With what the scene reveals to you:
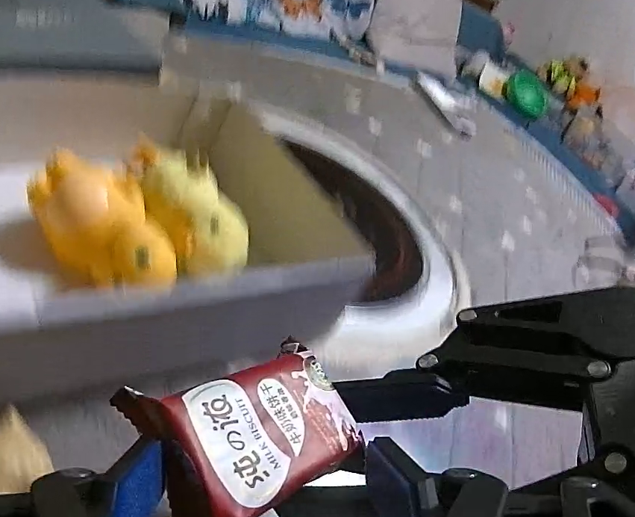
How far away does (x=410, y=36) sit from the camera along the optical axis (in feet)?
8.047

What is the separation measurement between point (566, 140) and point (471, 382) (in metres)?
2.850

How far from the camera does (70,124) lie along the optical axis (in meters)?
0.331

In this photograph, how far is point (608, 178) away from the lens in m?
2.553

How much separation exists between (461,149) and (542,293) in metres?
0.285

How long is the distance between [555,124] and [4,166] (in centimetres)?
293.5

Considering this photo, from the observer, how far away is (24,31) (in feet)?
1.104

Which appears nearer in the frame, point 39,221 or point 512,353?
point 512,353

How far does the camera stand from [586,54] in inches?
109.75

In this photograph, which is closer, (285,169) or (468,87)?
(285,169)

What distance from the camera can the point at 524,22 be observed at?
306.6cm

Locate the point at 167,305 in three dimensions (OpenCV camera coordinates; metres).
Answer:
(-0.060, 0.018, 0.217)

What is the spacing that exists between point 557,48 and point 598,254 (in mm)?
2736

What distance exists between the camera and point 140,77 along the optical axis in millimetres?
371

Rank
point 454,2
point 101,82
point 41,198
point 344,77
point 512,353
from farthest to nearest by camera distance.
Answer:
1. point 454,2
2. point 344,77
3. point 101,82
4. point 41,198
5. point 512,353

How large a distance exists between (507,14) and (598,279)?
10.103ft

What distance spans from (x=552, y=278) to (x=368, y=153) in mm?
242

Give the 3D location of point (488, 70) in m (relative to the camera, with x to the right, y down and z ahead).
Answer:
(0.921, -1.014, 2.776)

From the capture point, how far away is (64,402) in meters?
0.227

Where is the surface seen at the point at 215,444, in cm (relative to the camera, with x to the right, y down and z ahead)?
(-2.6, 4.8, 13.5)

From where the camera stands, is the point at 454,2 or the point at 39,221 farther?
the point at 454,2

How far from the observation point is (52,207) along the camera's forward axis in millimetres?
266

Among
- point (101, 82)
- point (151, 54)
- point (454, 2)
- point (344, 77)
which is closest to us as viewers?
point (101, 82)
